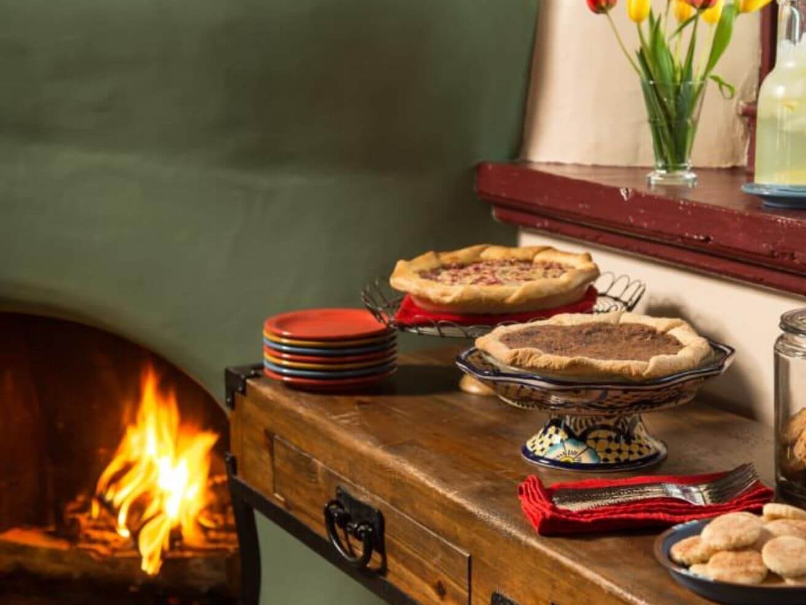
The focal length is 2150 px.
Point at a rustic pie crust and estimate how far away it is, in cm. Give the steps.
Pixel: (598, 347)
Endpoints: (475, 345), (709, 347)
Span in pixels = sqrt((709 - 475)^2 + (347 - 345)^2) = 234 px
True span ≈ 24.0 cm
Distance from the camera = focal length * true span / span in pixels = 2150 * 24.0 / 234 = 220.5 cm
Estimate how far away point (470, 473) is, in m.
2.168
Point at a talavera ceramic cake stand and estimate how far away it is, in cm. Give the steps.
Pixel: (592, 412)
Endpoints: (456, 363), (722, 372)
Span in pixels = sqrt((722 - 456)^2 + (372 - 363)^2) = 266 px
True span ≈ 27.1 cm
Distance from the camera = focal length * true span / span in pixels = 2150 * 27.1 / 266 = 219.0 cm
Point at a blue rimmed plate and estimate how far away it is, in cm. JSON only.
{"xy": [763, 592], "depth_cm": 178.8}
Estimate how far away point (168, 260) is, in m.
2.765
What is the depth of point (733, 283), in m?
2.472
